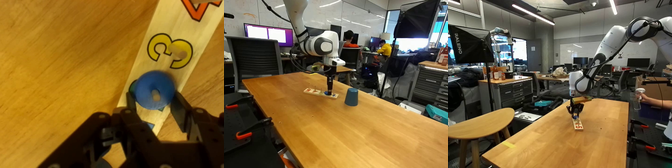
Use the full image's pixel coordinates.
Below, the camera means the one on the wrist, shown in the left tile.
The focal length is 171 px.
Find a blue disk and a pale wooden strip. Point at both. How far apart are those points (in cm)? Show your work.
Blue disk: pixel (154, 84), depth ≈ 16.2 cm
Pale wooden strip: pixel (173, 28), depth ≈ 15.6 cm
Gap in the image plane ≈ 5.4 cm
Depth gap = 16.2 - 15.6 = 0.6 cm
Straight-line distance = √(gap in the image plane² + depth gap²) = √(5.4² + 0.6²) = 5.4 cm
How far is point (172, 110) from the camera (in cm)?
17.2
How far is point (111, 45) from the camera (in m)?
0.16
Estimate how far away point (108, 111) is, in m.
0.19
